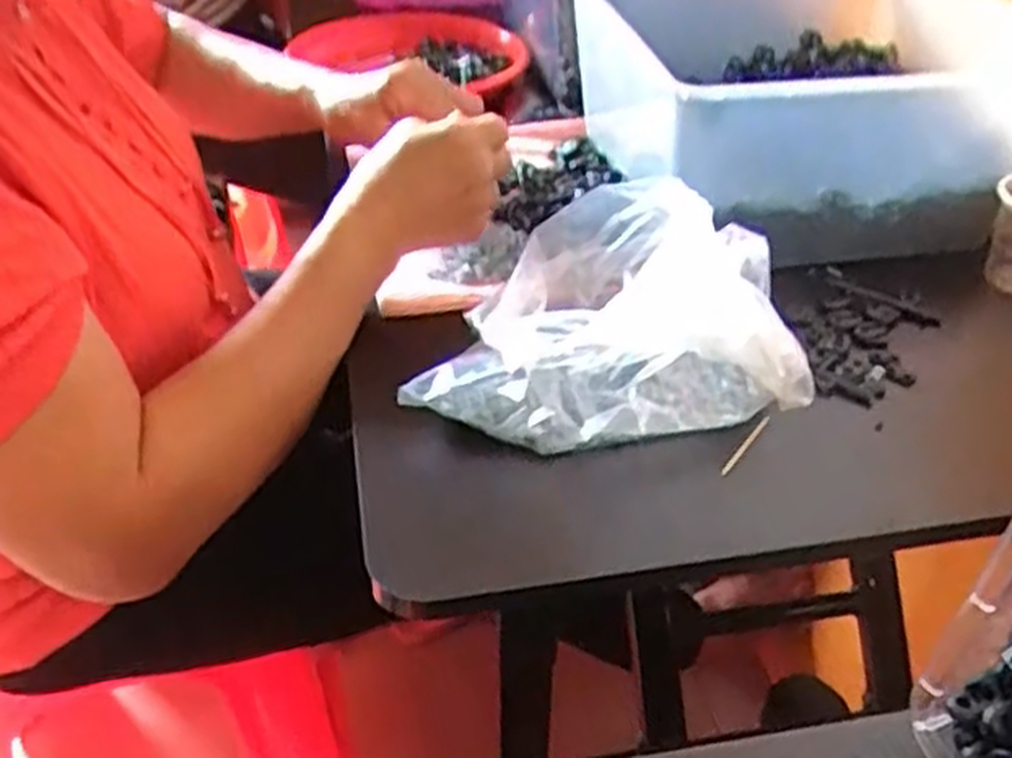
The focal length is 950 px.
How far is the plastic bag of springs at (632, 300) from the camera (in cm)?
55.3
